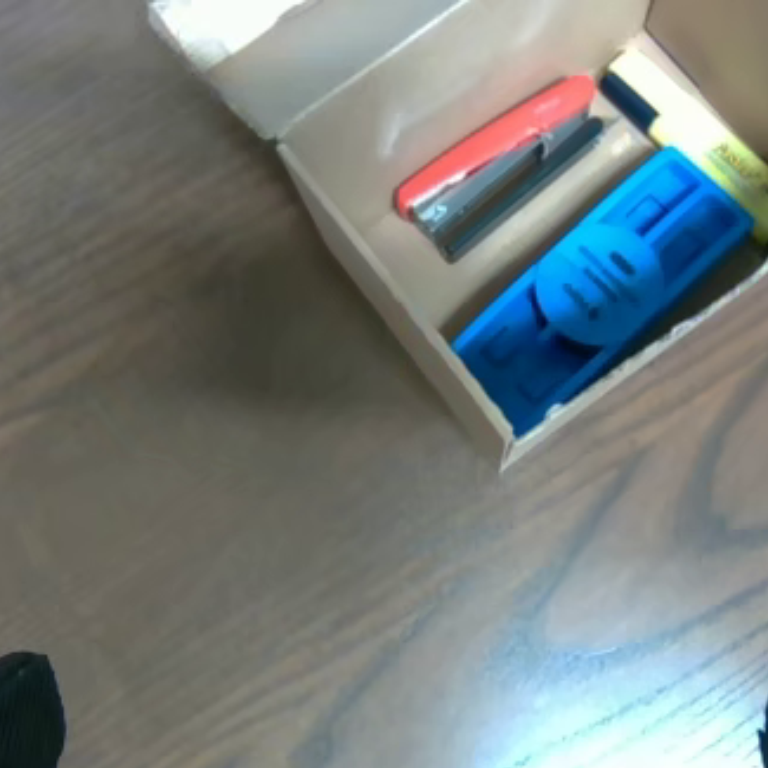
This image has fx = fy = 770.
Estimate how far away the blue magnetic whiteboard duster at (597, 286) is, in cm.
32.7
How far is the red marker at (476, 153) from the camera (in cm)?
35.2
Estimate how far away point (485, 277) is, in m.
0.353
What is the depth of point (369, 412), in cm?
35.0
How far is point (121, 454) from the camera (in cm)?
35.7
